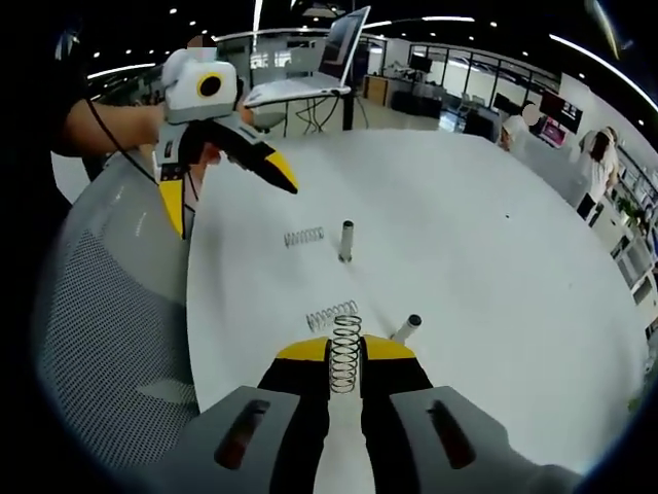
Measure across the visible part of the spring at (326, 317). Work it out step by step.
Physical size ~ 5.5 cm
Edge pixels: (308, 324), (357, 307)
Size in pixels = sqrt((357 - 308)**2 + (324 - 307)**2) = 52 px
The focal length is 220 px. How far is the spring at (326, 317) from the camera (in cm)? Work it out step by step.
Depth = focal length * physical size / size in pixels = 220 * 5.5 / 52 = 23.3 cm
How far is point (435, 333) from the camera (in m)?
0.205
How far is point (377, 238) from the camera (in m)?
0.301
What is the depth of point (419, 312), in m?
0.225
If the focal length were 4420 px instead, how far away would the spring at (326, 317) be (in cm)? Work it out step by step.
Depth = focal length * physical size / size in pixels = 4420 * 5.5 / 52 = 467.5 cm
